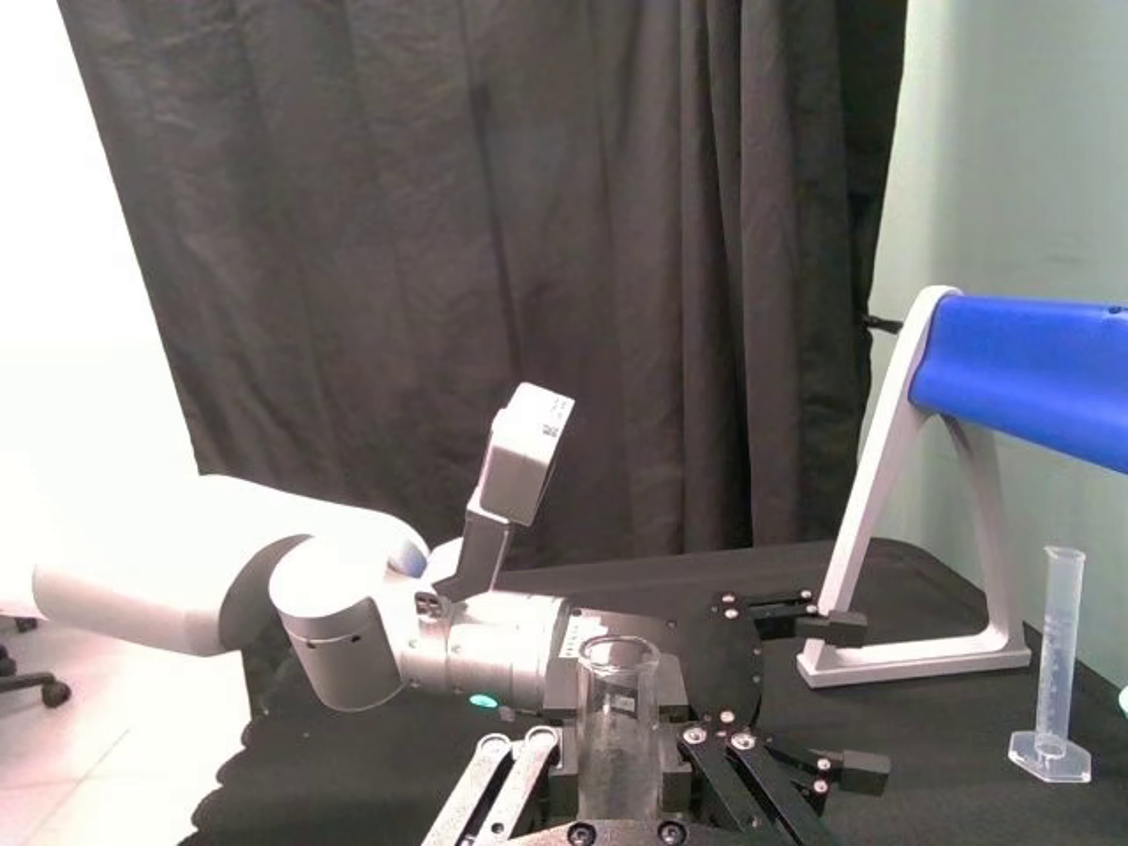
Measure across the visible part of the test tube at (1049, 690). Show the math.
True span ≈ 13.8 cm
Endpoints: (1049, 547), (1049, 781)
Span in pixels = 781 − 547 = 234 px
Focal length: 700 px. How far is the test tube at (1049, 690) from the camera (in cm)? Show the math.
Distance from the camera = focal length × true span / span in pixels = 700 × 13.8 / 234 = 41.3 cm
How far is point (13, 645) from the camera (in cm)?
211.8
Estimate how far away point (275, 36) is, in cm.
110.1
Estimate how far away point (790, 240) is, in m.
0.803
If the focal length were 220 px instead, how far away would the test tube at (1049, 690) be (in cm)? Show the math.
Distance from the camera = focal length × true span / span in pixels = 220 × 13.8 / 234 = 13.0 cm
